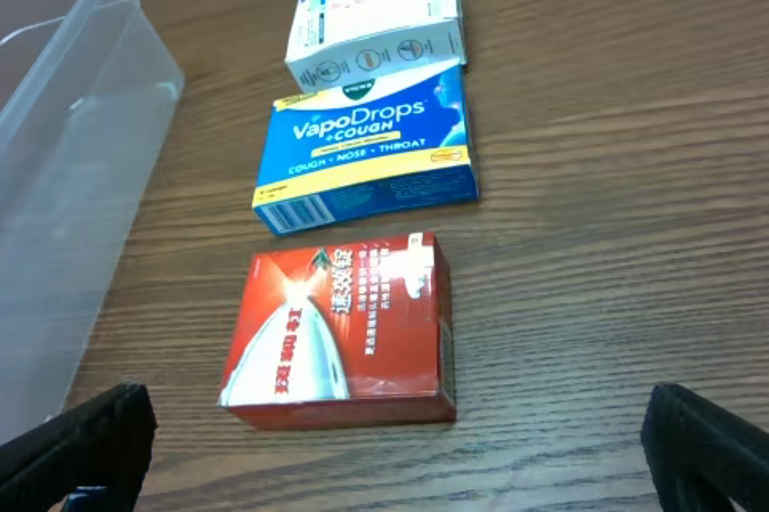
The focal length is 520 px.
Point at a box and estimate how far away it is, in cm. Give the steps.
Pixel: (340, 353)
Endpoints: (329, 247), (339, 424)
Span in pixels = sqrt((339 - 329)^2 + (424 - 247)^2) = 177 px
Actual span ≈ 7.2 cm
Distance = focal length * actual span / span in pixels = 520 * 7.2 / 177 = 21.2 cm
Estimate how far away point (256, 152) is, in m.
0.329
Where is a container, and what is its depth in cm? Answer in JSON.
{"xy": [35, 83], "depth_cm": 25.1}
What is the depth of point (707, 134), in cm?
24.7
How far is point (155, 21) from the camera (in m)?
0.483
